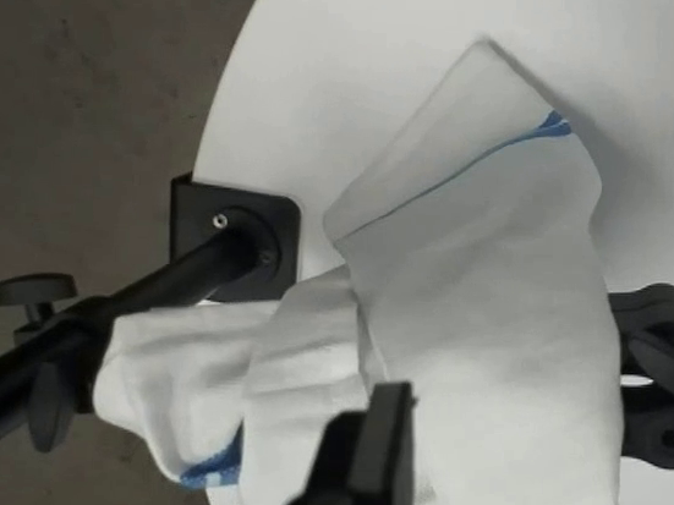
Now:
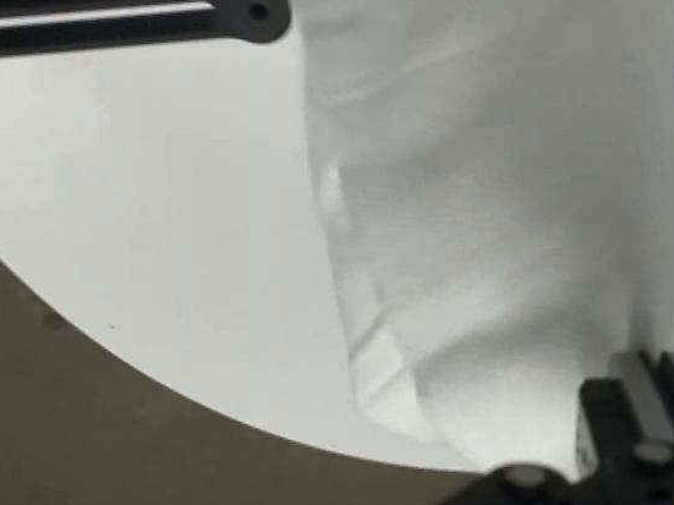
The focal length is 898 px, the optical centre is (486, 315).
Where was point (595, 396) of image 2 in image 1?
on the gripper
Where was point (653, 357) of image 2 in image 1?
on the gripper
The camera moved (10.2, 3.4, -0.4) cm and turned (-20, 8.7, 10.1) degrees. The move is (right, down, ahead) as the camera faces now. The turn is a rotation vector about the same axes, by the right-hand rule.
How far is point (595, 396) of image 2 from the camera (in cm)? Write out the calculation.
Same point in image 1: it moves with the camera, so can't triangulate
Depth: about 16.0 cm
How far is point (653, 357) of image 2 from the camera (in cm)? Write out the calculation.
Same point in image 1: it moves with the camera, so can't triangulate
Depth: about 16.7 cm
